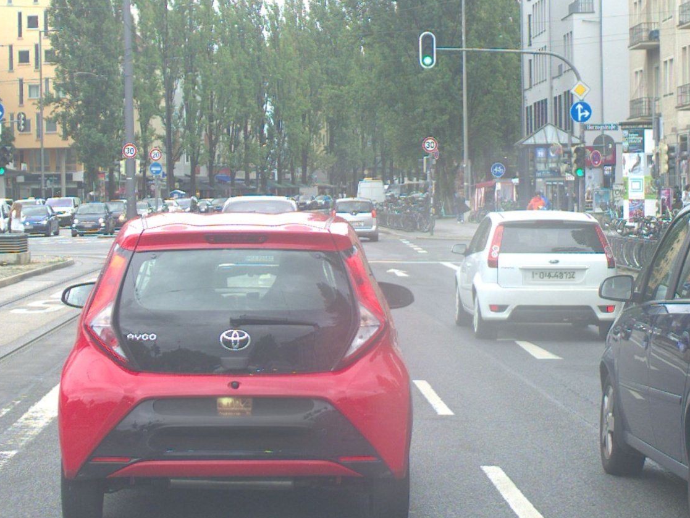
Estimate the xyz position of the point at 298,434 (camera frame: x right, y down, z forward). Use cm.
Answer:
(-20, 74, 905)

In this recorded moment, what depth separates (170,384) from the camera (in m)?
9.02

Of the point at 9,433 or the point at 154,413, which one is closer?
the point at 154,413

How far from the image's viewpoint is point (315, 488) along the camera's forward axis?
902 centimetres

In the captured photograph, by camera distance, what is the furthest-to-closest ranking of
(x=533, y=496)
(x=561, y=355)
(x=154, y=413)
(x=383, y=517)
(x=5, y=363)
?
(x=561, y=355), (x=5, y=363), (x=533, y=496), (x=383, y=517), (x=154, y=413)

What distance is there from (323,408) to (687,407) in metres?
1.52

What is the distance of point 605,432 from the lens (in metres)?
14.2

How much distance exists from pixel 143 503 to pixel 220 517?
0.86 m

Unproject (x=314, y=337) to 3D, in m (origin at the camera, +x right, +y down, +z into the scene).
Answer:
(-0.13, 0.34, 9.13)

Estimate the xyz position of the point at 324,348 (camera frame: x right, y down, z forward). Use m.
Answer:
(-0.09, 0.38, 9.09)

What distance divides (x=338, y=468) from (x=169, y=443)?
735 millimetres

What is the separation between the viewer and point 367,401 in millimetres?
9038

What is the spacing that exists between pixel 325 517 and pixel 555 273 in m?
13.3

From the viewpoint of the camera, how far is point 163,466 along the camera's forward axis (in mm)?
9013

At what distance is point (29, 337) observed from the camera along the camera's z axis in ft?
77.4

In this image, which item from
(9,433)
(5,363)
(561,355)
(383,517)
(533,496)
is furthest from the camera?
(561,355)

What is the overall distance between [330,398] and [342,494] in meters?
0.51

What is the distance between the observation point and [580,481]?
11.8 meters

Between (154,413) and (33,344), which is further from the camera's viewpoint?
(33,344)

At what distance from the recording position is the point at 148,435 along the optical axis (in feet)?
29.6

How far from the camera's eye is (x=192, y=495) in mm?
9299

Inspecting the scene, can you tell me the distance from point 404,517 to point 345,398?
1.95 feet

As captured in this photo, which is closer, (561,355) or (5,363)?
(5,363)
